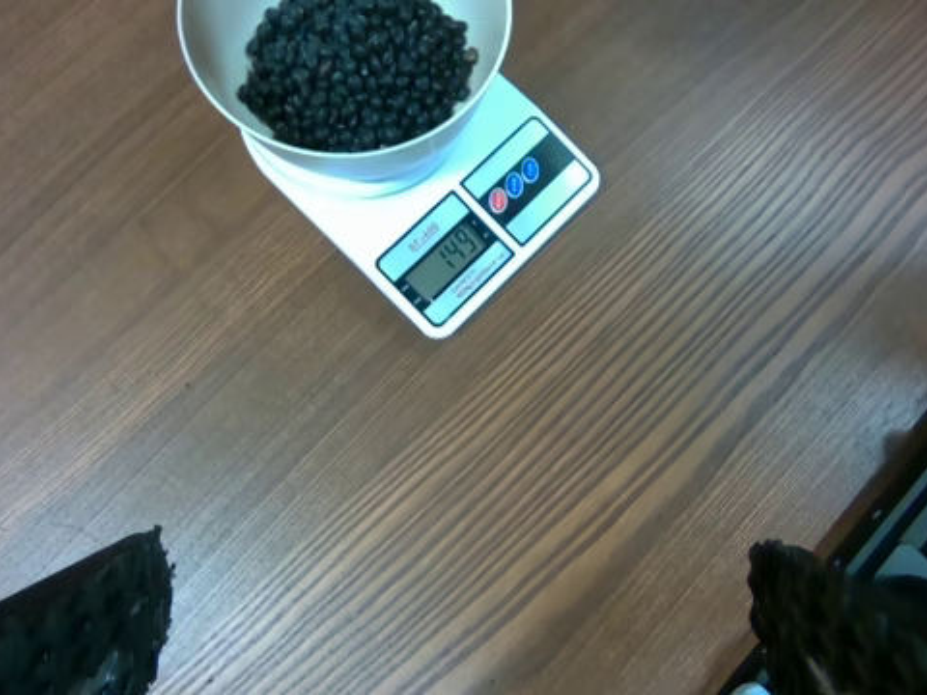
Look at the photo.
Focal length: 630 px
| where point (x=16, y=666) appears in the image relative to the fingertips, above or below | Below |
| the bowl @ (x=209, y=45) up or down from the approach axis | Up |
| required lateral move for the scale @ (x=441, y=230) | Left |
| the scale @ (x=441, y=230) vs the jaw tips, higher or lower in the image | Higher |
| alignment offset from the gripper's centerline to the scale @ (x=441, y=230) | 2.1 cm left; 3.1 cm down |
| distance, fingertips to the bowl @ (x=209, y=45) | 33.5 cm |
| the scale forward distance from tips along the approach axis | 30.2 cm |
